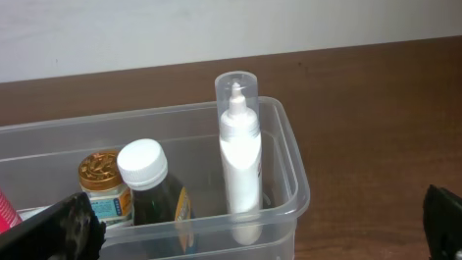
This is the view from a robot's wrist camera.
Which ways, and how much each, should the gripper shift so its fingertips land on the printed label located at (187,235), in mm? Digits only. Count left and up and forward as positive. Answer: +34, -83, +63
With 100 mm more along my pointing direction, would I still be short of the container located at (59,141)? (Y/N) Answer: Y
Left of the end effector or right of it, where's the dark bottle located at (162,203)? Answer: left
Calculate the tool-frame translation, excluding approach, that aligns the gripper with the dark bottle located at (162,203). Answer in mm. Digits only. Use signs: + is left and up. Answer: +59, -92
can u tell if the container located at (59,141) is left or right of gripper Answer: left
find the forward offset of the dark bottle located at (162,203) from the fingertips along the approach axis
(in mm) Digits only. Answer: 98
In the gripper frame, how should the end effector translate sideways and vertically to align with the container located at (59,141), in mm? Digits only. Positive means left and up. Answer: +171, -90
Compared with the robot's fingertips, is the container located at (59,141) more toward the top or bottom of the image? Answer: top
